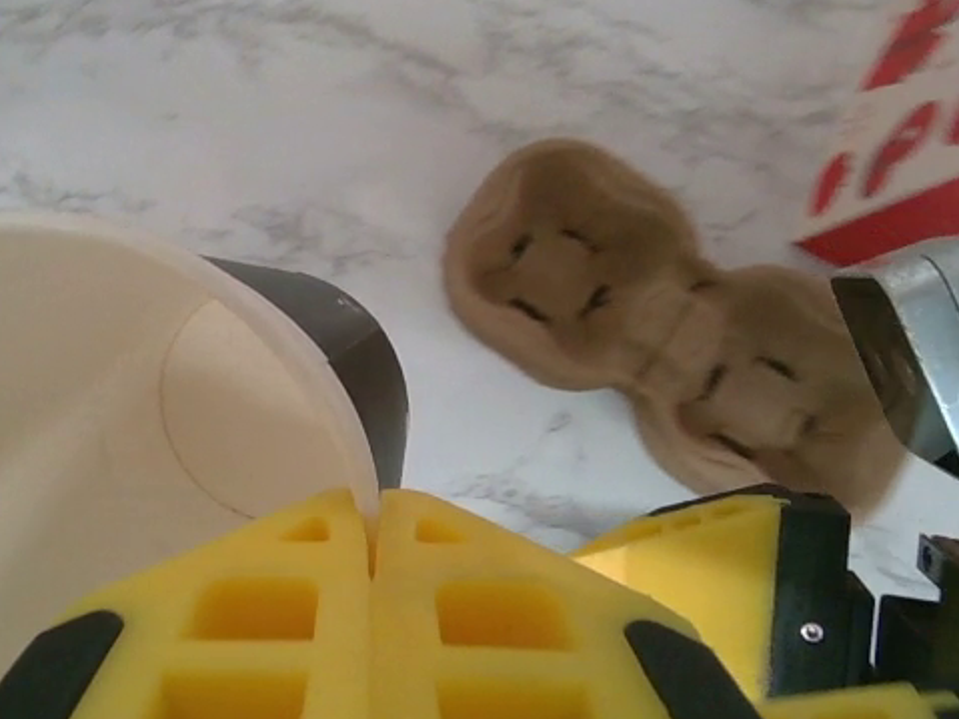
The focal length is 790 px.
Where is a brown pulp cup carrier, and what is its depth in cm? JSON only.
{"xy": [671, 341], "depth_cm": 34.7}
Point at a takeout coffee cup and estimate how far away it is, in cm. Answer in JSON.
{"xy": [33, 415], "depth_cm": 14.9}
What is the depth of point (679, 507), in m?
0.22
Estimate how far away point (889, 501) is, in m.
0.40
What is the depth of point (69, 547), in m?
0.15
